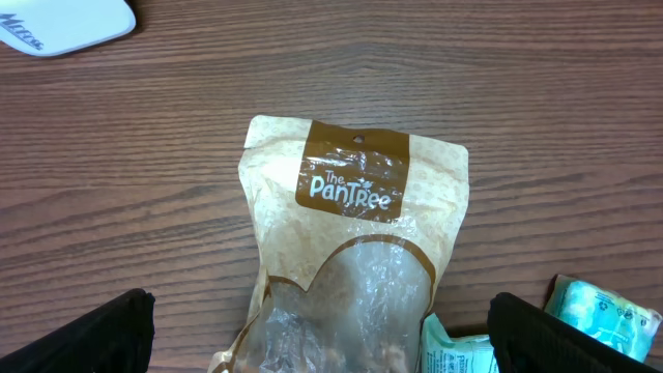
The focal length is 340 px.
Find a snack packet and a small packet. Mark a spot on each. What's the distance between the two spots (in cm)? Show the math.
Snack packet: pixel (357, 192), depth ~ 21.9 cm
Small packet: pixel (608, 317), depth ~ 19.6 cm
Difference across the image ~ 16.3 cm
Depth difference = 21.9 - 19.6 = 2.3 cm
Straight-line distance = sqrt(difference across the image**2 + depth difference**2) = sqrt(16.3**2 + 2.3**2) = 16.5 cm
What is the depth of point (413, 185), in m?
0.219
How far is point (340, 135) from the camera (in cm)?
22.7
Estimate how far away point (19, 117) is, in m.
0.253
